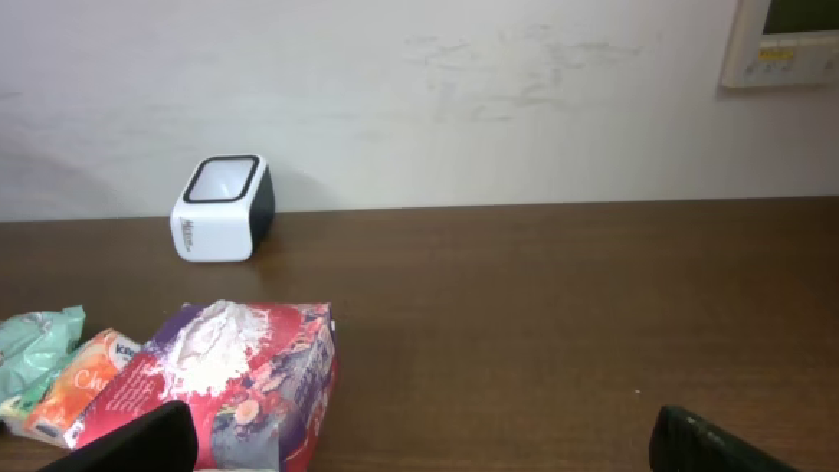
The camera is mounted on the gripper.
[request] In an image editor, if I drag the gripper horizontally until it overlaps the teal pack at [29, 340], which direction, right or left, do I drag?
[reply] left
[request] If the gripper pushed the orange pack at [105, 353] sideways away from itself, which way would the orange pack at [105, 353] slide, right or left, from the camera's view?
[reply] left
